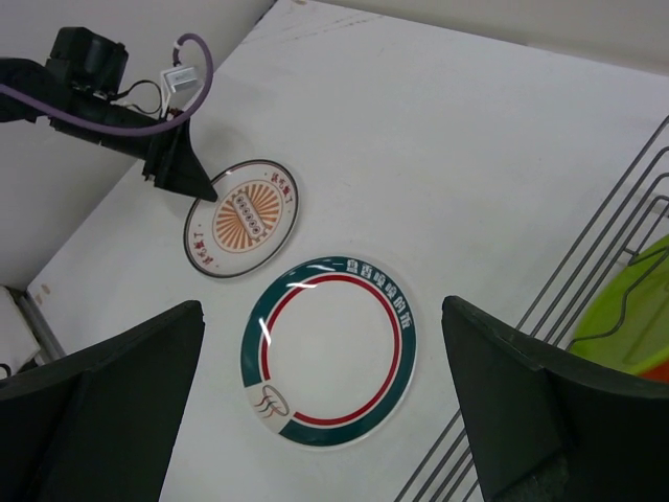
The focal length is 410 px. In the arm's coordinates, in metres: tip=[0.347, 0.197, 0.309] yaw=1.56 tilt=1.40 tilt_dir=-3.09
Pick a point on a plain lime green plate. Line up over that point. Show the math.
Plain lime green plate: pixel (650, 316)
Spot straight below the gripper: (436, 415)
Gap right in the image ≈ 0.165 m
Gap up in the image ≈ 0.042 m
Image right, in the arm's axes = (cos(yaw), sin(yaw)) = (cos(1.56), sin(1.56)) = (0.011, 1.000)
Image up, in the arm's axes = (-sin(yaw), cos(yaw)) = (-1.000, 0.011)
Move = gap right × image right + gap up × image up = 0.165 × (0.011, 1.000) + 0.042 × (-1.000, 0.011) = (-0.040, 0.165) m
Target = tip + move = (0.347, 0.197) + (-0.040, 0.165) = (0.307, 0.362) m
Distance to move = √((-0.040)² + 0.165²) = 0.170 m
Lined up before the move (within 0.02 m)? 0.170 ≥ 0.02, so no
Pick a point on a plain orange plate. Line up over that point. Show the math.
Plain orange plate: pixel (652, 367)
Spot straight below the gripper: (436, 415)
Gap right in the image ≈ 0.144 m
Gap up in the image ≈ 0.002 m
Image right, in the arm's axes = (cos(yaw), sin(yaw)) = (cos(1.56), sin(1.56)) = (0.011, 1.000)
Image up, in the arm's axes = (-sin(yaw), cos(yaw)) = (-1.000, 0.011)
Move = gap right × image right + gap up × image up = 0.144 × (0.011, 1.000) + 0.002 × (-1.000, 0.011) = (0.000, 0.144) m
Target = tip + move = (0.347, 0.197) + (0.000, 0.144) = (0.347, 0.341) m
Distance to move = √(0.000² + 0.144²) = 0.144 m
Lined up before the move (within 0.02 m)? 0.144 ≥ 0.02, so no
